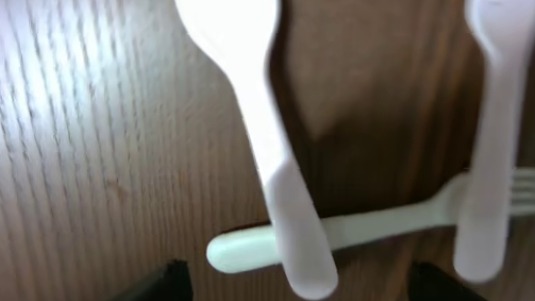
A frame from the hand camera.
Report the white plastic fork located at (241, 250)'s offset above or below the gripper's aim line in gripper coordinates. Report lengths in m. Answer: down by 0.037 metres
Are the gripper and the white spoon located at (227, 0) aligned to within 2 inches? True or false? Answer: false
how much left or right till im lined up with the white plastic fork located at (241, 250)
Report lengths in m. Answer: left by 0.024 metres
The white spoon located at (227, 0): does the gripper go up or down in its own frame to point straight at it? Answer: up
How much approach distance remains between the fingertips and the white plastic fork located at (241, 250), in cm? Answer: ~5.3 centimetres
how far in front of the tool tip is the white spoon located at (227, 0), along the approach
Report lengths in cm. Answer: ~5.5 centimetres
